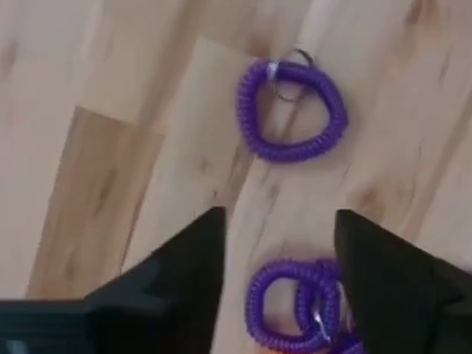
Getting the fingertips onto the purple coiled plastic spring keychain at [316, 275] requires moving 2 cm right, 6 cm down and 6 cm forward.
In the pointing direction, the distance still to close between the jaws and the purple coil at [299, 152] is 7 cm.
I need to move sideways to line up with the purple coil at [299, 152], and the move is 1 cm right.
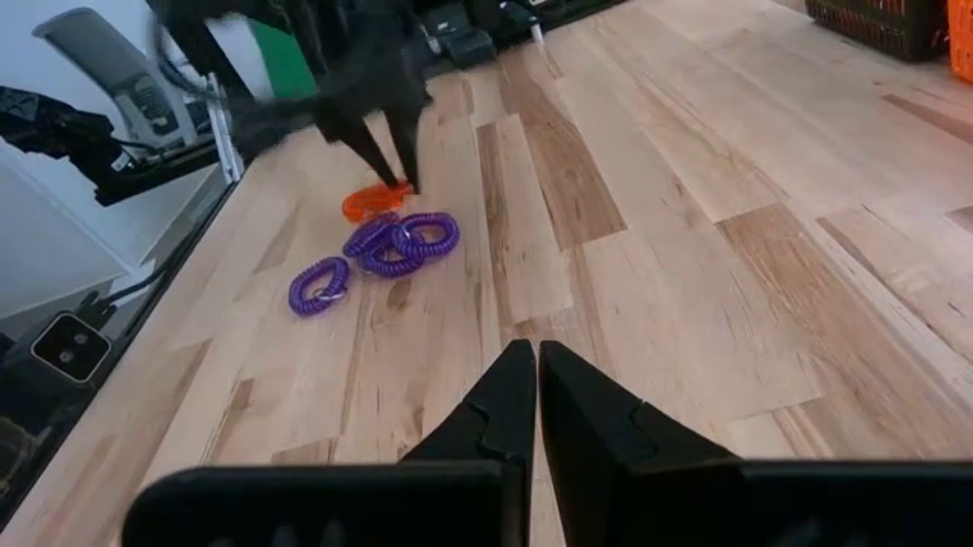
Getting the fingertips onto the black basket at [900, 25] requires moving 26 cm right, 10 cm up and 26 cm forward.
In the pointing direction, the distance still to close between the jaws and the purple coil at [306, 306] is 22 cm.
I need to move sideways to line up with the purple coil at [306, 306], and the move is 14 cm left.
